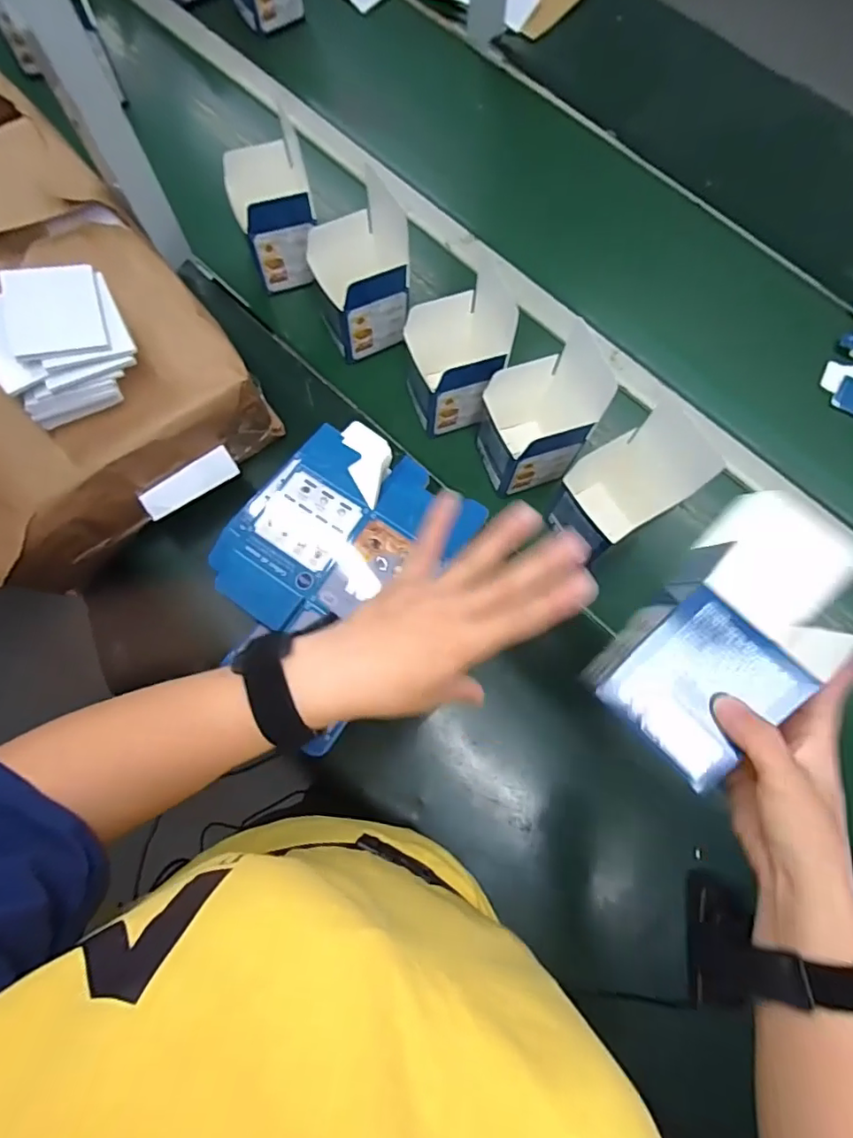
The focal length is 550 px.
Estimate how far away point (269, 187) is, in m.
0.608
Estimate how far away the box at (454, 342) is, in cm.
61.2
